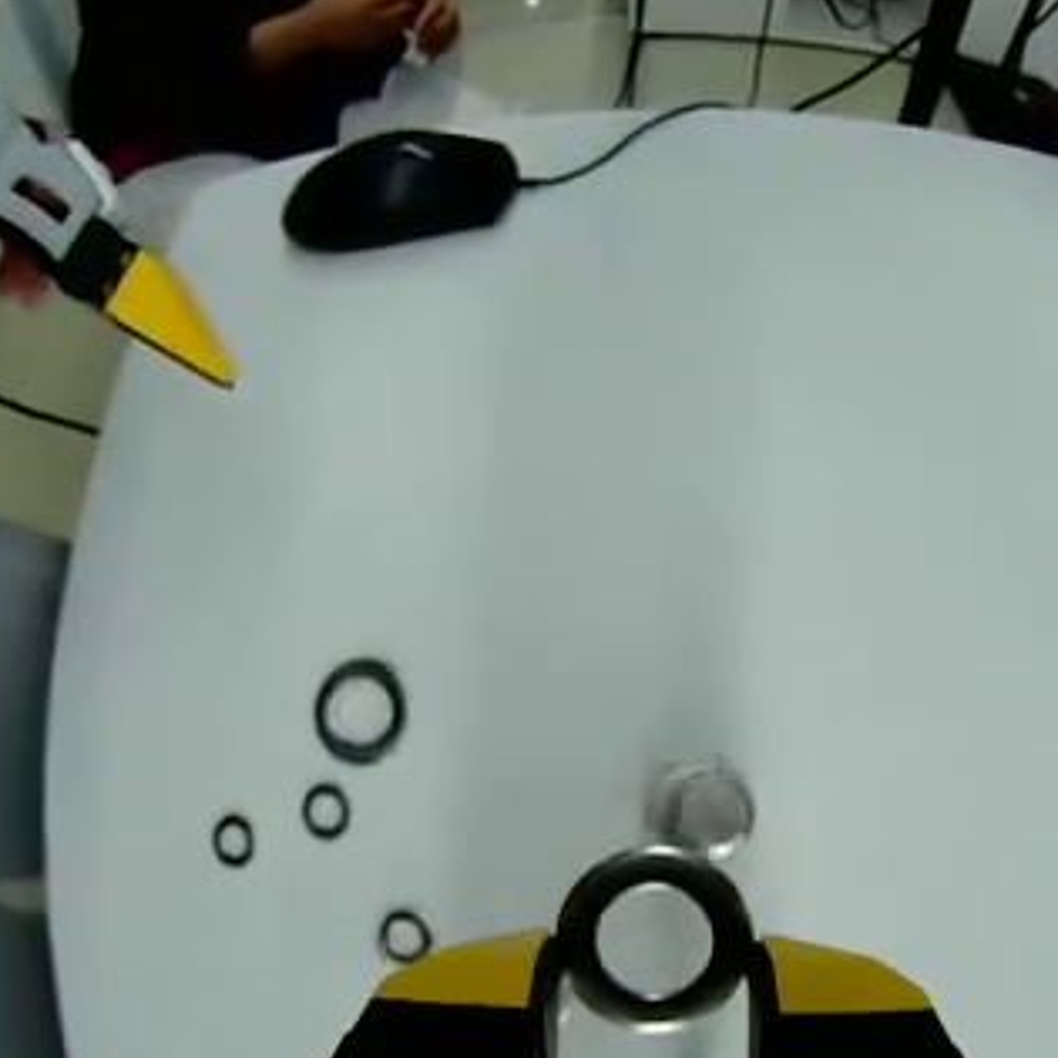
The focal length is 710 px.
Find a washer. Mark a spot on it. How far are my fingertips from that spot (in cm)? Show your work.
Where the fingertips would meet: pixel (649, 958), depth ≈ 12.5 cm
Washer: pixel (357, 670), depth ≈ 22.7 cm
Forward = object depth − fingertip depth = 22.7 − 12.5 = 10.2 cm
Right of the fingertips ≈ -9.5 cm
Down from the fingertips ≈ -4.9 cm
Total distance = √(forward² + right² + down²) = √(10.2² + (-9.5)² + (-4.9)²) = 14.8 cm
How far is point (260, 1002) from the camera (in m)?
0.201
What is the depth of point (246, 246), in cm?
27.8
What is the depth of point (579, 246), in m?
0.266
